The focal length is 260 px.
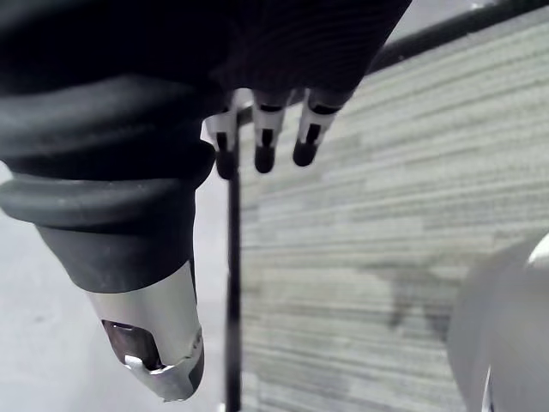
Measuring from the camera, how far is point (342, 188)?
0.596 metres

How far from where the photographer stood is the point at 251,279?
700 mm

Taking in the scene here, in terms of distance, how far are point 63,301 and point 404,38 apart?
0.782 m

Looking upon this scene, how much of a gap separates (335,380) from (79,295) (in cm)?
50.0

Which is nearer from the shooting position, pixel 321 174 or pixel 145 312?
pixel 145 312

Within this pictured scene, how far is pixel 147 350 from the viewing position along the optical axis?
0.245 ft

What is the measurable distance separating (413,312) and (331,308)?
157 mm

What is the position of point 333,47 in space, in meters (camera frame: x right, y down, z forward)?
(0.017, -0.043, 0.066)

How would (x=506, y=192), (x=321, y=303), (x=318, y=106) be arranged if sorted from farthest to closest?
(x=321, y=303) → (x=506, y=192) → (x=318, y=106)

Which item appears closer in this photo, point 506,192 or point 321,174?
point 506,192

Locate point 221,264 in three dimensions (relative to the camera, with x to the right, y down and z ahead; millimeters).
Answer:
(-122, 130, 670)

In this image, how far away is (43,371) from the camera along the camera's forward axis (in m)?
0.357

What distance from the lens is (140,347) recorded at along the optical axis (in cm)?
7.4

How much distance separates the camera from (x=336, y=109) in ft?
0.365

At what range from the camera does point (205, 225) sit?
0.644 metres

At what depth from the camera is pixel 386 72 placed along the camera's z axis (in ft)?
1.929

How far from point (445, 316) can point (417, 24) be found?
0.550 m

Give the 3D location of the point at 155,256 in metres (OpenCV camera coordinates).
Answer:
(-0.028, 0.010, 0.064)

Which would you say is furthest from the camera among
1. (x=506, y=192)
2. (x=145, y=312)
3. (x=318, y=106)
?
(x=506, y=192)

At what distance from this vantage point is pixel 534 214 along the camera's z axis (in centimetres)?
40.1

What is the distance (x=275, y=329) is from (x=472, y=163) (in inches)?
21.16

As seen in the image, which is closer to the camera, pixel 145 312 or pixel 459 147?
pixel 145 312

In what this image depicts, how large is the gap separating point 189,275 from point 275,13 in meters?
0.071
